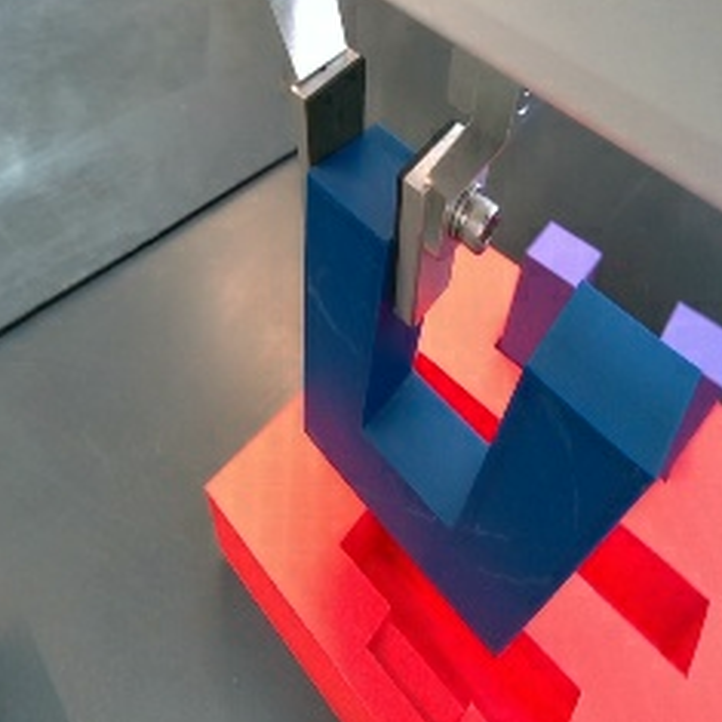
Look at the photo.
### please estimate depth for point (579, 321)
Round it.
0.12 metres

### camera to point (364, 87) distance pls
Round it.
0.14 metres

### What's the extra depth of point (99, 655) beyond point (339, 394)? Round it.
0.07 metres

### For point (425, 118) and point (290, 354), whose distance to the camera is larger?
point (425, 118)

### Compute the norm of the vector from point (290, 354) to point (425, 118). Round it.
0.21 metres

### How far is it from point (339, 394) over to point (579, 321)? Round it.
0.08 metres

